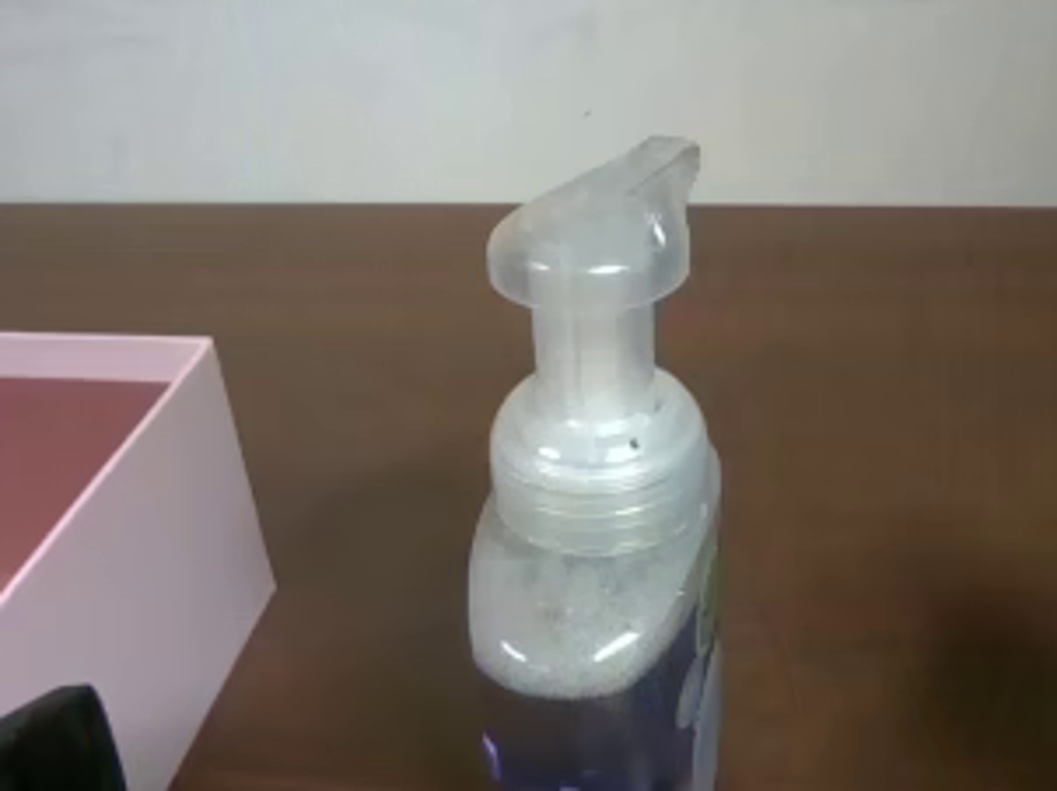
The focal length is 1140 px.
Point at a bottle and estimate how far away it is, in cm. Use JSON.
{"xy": [596, 526], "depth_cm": 19.9}
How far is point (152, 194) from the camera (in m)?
0.64
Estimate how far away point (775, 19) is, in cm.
57.6
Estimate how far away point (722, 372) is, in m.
0.47
